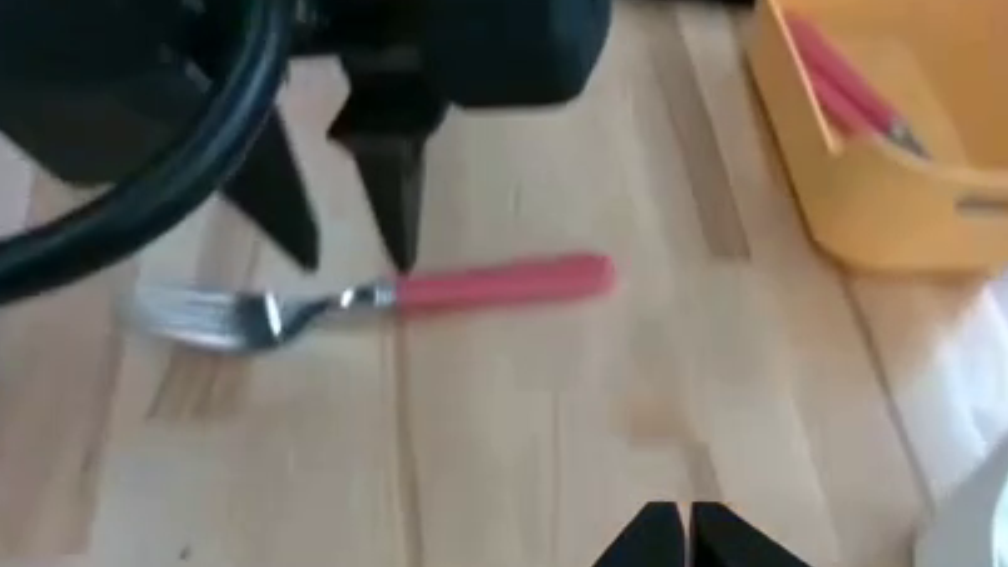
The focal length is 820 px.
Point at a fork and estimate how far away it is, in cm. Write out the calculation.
Location: (216, 322)
Edge pixels: (134, 323), (604, 289)
Span in the image = √((604 − 134)² + (323 − 289)²) = 471 px
Physical span ≈ 18.4 cm
Distance from the camera = focal length × physical span ÷ span in the image = 820 × 18.4 ÷ 471 = 32.0 cm
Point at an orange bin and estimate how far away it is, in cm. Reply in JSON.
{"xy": [941, 26], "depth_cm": 47.9}
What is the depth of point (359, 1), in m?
0.212
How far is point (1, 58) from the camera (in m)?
0.156
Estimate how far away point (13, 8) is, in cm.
15.9
